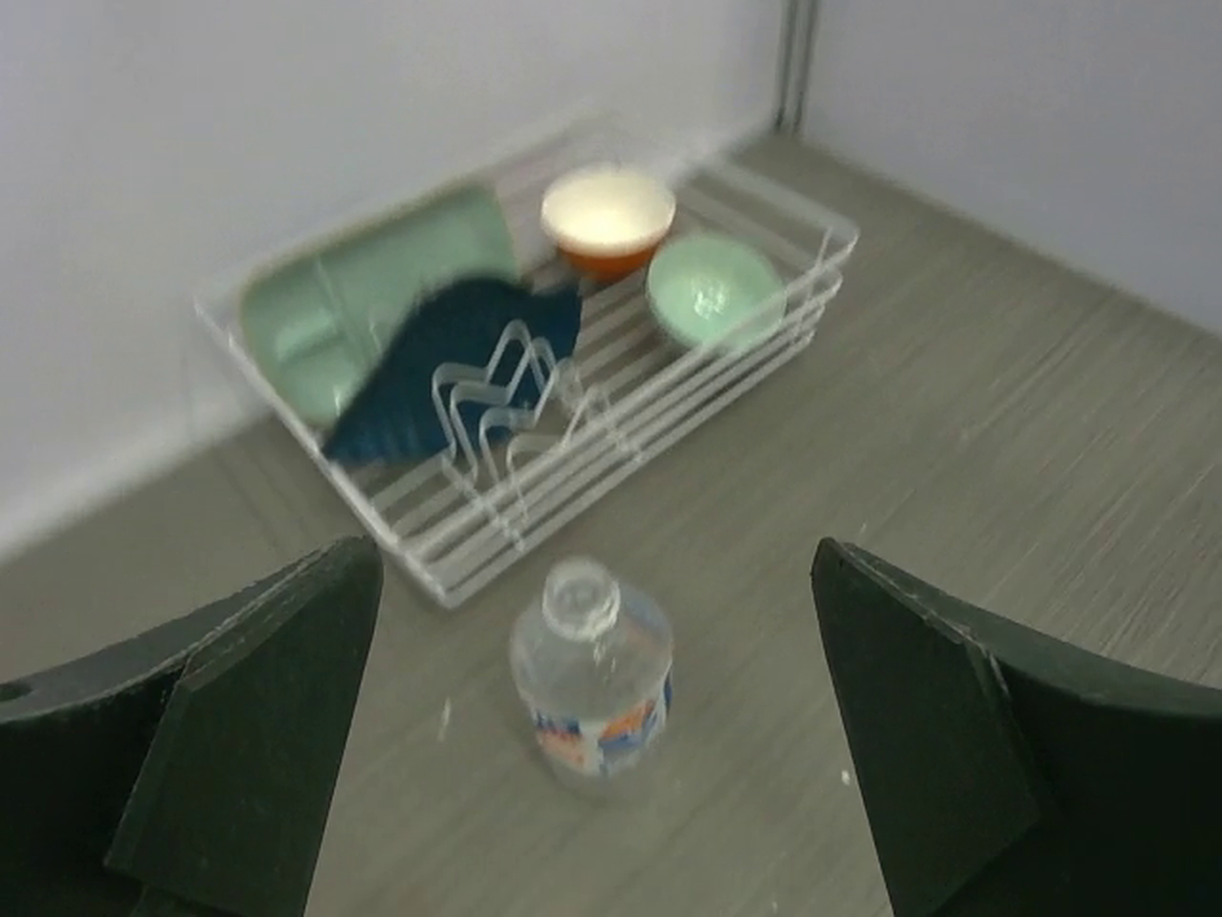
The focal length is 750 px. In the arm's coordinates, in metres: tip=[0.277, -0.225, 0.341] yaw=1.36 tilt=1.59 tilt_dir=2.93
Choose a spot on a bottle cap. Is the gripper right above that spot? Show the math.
Bottle cap: at (579, 591)
Spot straight below the gripper: (648, 893)
Gap right in the picture ~ -0.019 m
Gap up in the picture ~ 0.076 m
Picture right, in the arm's axes = (cos(yaw), sin(yaw)) = (cos(1.36), sin(1.36)) = (0.209, 0.978)
Picture up, in the arm's axes = (-sin(yaw), cos(yaw)) = (-0.978, 0.209)
Move = gap right * picture right + gap up * picture up = -0.019 * (0.209, 0.978) + 0.076 * (-0.978, 0.209) = (-0.078, -0.003) m
New position = tip + move = (0.277, -0.225) + (-0.078, -0.003) = (0.199, -0.228) m
Length of the move = sqrt((-0.078)**2 + (-0.003)**2) = 0.078 m
Lined up (within 0.02 m)? 0.078 >= 0.02, so no
